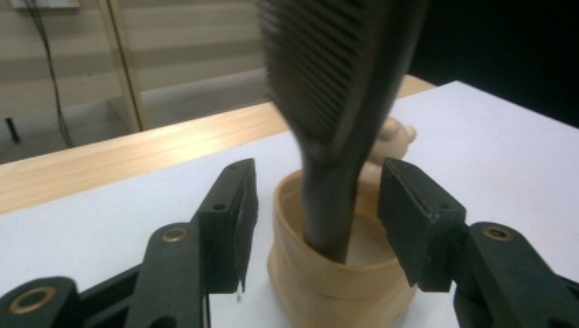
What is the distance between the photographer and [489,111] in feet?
1.334

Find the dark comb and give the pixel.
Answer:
(335, 89)

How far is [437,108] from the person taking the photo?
0.397 m

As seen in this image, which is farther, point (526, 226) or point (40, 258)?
point (526, 226)

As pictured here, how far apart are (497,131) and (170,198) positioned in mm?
377

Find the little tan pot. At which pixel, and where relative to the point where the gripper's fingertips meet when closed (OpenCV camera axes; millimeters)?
(335, 287), offset (7, 39, -2)

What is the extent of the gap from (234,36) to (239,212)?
147.2 cm

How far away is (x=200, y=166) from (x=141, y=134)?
0.374ft

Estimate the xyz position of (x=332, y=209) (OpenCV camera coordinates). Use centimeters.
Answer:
(1.4, 1.5, 9.6)

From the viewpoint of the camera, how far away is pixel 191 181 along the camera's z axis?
24.4cm

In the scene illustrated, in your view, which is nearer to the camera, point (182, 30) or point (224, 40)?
point (182, 30)

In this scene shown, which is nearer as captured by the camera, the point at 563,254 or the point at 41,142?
the point at 563,254

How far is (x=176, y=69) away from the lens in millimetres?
1323

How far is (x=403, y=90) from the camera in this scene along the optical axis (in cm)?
48.7

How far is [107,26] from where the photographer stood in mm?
1069

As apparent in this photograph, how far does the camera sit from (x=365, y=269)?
0.105 m

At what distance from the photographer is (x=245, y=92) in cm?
183.7

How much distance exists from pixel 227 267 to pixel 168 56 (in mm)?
1393

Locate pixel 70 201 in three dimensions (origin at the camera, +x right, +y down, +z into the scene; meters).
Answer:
(-0.161, 0.027, 0.216)
